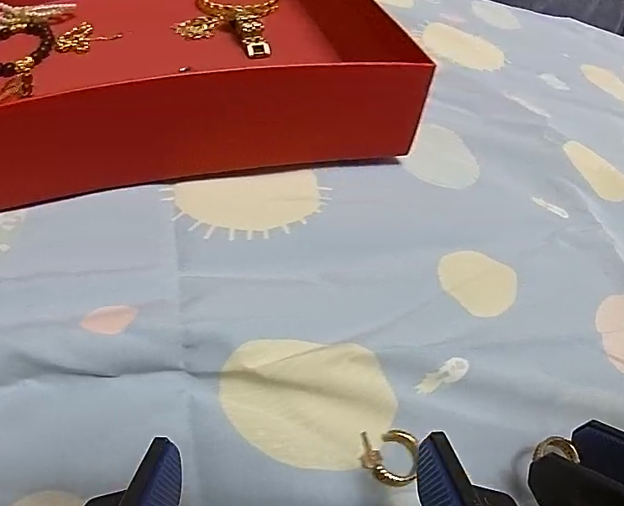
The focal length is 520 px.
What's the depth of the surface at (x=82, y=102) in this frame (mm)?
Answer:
Around 167 mm
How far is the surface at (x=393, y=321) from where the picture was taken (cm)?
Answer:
Around 18 cm
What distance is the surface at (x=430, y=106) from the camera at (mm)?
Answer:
Around 281 mm
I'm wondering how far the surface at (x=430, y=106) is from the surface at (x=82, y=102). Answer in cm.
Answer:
Around 19 cm
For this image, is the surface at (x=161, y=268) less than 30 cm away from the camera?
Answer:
Yes
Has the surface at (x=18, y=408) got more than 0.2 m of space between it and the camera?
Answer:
No
